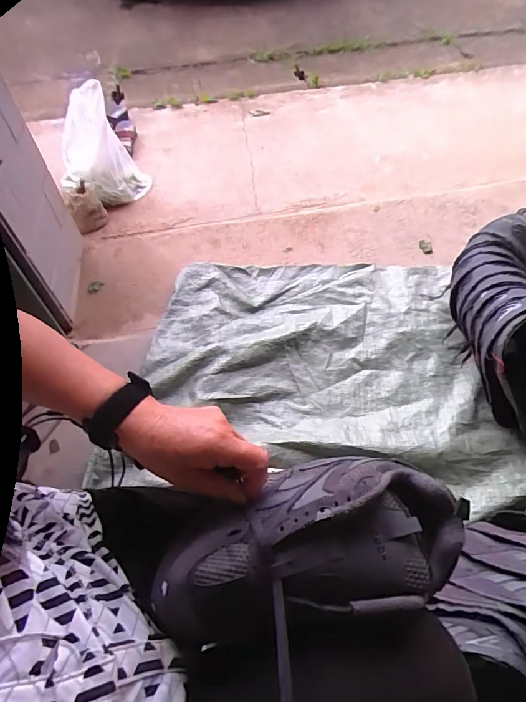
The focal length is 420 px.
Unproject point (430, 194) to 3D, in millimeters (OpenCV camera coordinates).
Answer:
(528, -493, 1322)

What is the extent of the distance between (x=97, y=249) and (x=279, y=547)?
1.034 m

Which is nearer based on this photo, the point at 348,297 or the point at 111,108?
the point at 348,297

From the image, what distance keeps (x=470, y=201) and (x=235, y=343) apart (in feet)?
2.919

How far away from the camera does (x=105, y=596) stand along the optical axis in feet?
1.104

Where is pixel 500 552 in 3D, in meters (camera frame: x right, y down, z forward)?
(0.363, 0.308, 0.642)

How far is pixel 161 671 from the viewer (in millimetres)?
329

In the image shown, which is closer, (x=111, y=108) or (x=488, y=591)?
(x=488, y=591)

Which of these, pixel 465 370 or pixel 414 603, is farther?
pixel 465 370

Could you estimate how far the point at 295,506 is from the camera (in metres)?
0.340

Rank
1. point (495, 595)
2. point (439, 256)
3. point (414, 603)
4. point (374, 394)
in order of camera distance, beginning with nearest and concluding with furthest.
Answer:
point (414, 603), point (495, 595), point (374, 394), point (439, 256)

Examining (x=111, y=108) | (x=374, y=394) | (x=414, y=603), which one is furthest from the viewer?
(x=111, y=108)

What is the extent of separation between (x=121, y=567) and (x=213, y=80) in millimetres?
1881

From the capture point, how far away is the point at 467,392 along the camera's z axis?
0.879 m

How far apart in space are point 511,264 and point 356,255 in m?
0.392

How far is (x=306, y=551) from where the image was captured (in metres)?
0.320

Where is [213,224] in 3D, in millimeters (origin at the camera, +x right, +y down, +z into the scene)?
(-143, -365, 1212)

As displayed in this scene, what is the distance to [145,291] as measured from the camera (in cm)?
105.5

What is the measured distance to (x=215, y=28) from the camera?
188.9 cm

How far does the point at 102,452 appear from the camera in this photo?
2.683 feet

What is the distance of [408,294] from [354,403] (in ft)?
1.092

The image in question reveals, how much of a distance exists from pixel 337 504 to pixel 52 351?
0.273 meters

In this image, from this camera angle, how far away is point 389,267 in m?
1.098
